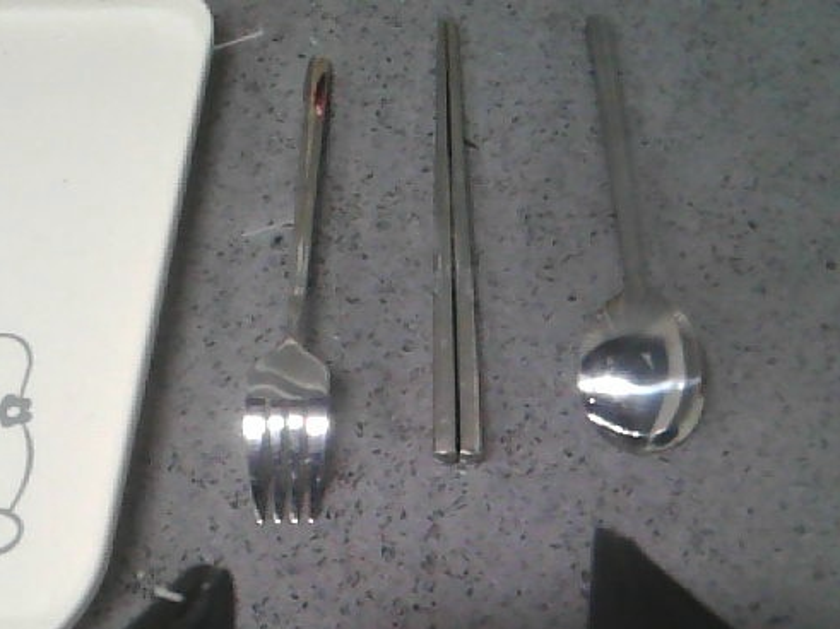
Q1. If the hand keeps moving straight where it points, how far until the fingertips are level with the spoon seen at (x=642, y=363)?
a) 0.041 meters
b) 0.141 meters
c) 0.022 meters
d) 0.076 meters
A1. b)

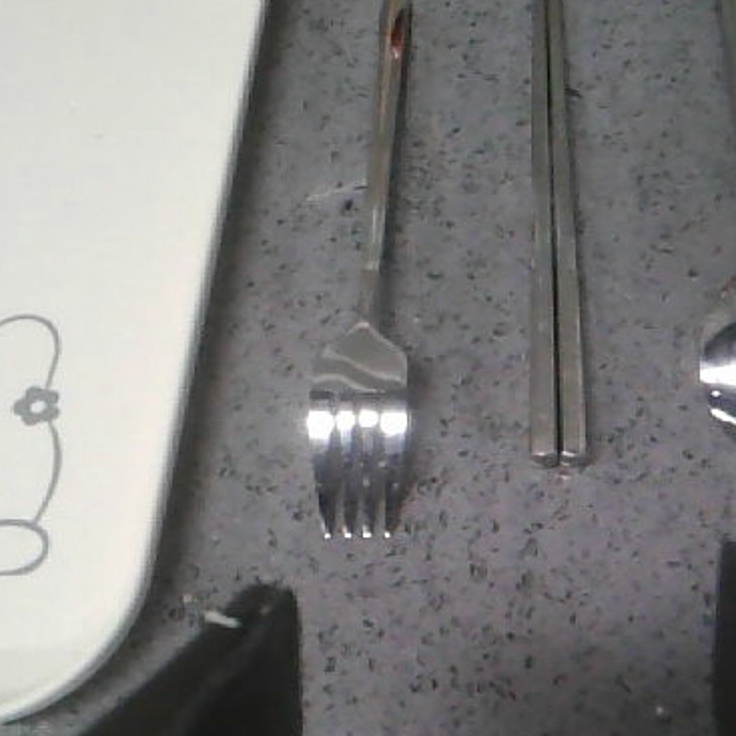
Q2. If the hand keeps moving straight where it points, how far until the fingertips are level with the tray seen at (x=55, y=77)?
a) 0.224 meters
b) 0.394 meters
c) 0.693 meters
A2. a)

